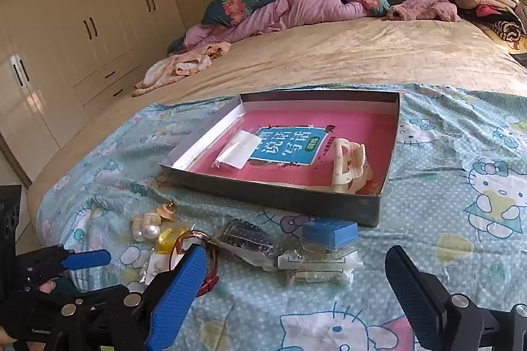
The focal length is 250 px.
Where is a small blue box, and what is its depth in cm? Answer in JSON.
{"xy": [333, 233], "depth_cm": 19.1}
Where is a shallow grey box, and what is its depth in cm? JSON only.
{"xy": [353, 207], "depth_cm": 22.0}
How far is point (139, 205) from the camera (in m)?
0.33
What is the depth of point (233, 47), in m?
1.22
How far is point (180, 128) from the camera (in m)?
0.48
